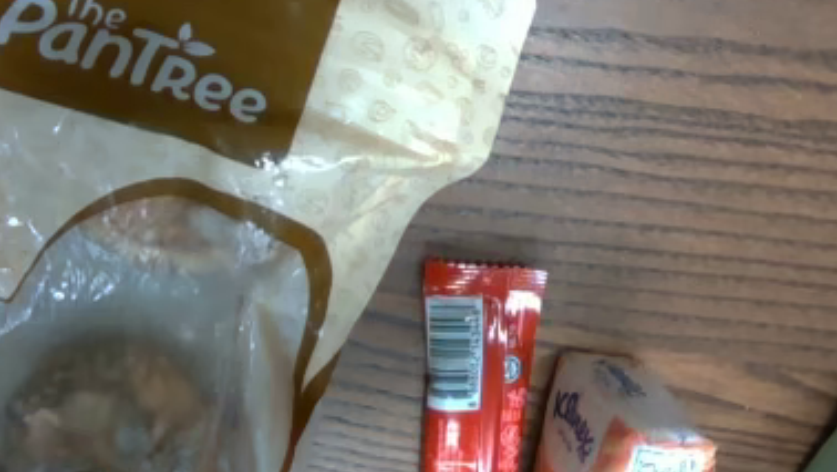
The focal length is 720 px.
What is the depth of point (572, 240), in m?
0.21
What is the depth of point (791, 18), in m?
0.20
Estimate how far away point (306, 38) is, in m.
0.16
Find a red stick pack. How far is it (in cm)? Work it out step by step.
Pixel: (479, 300)
Edges: (423, 457), (517, 465)
Apparent size = sqrt((517 - 423)^2 + (465 - 457)^2) = 94 px
Real size: about 2.8 cm
Distance from the camera = focal length * real size / apparent size = 720 * 2.8 / 94 = 21.4 cm
